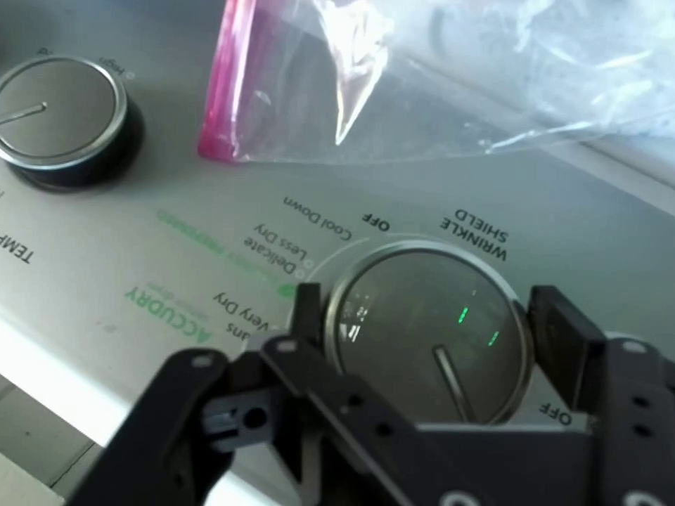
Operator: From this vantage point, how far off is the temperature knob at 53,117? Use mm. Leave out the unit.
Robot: 180
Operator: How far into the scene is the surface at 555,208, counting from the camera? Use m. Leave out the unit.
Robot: 0.200
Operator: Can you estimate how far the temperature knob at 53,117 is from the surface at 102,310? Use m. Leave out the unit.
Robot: 0.071
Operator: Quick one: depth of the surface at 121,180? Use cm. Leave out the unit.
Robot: 19.1
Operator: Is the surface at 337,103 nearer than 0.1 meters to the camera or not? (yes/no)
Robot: No
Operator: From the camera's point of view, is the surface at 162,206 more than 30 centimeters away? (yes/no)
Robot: No
